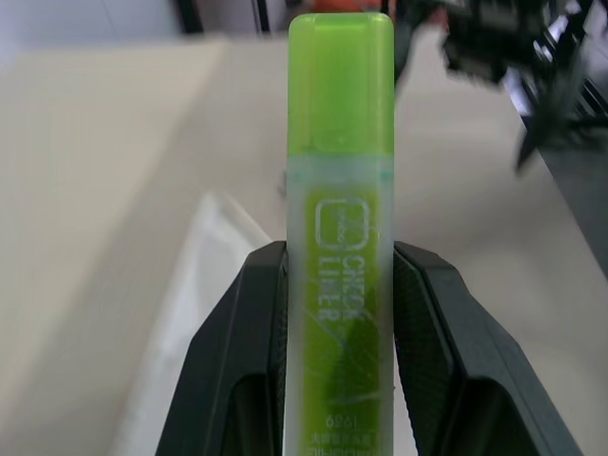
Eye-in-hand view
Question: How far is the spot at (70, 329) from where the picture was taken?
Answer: 0.292 meters

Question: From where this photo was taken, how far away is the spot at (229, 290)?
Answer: 0.073 meters

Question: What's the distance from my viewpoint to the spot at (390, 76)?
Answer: 0.091 meters

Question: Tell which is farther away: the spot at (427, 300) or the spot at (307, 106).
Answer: The spot at (307, 106)

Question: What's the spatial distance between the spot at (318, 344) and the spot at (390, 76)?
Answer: 0.062 meters

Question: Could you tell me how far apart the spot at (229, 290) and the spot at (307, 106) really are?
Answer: 0.044 meters

